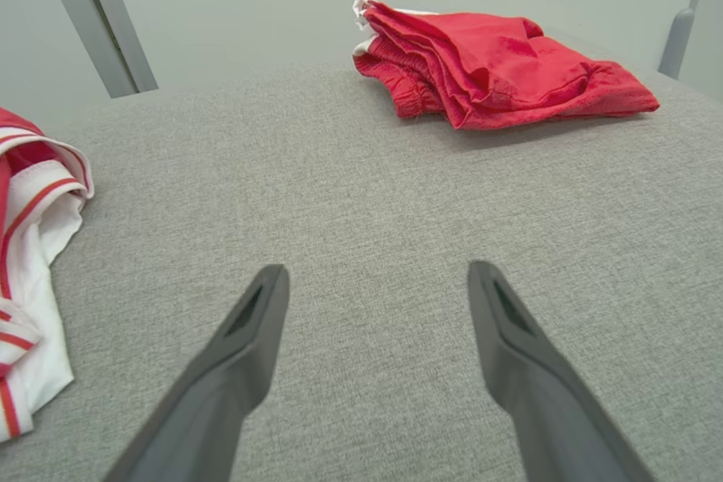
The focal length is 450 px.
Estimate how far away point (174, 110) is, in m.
0.365
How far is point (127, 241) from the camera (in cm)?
24.1
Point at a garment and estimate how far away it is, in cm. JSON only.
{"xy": [471, 67], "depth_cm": 26.0}
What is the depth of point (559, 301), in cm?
19.6
